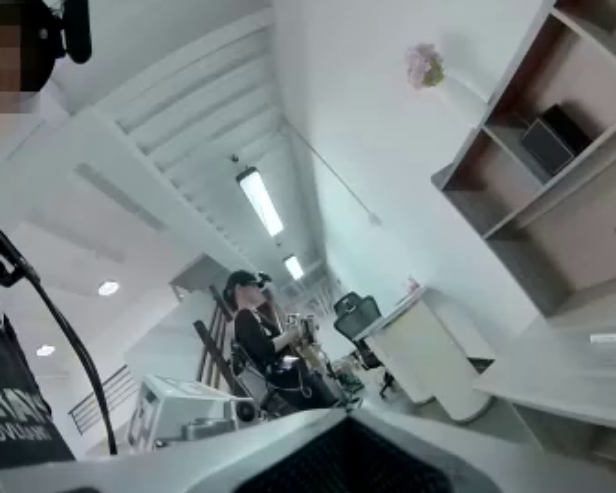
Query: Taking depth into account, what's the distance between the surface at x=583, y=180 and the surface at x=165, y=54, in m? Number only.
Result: 1.8
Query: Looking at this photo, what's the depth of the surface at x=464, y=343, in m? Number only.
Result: 1.5
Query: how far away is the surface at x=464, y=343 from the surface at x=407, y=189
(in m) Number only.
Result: 1.1
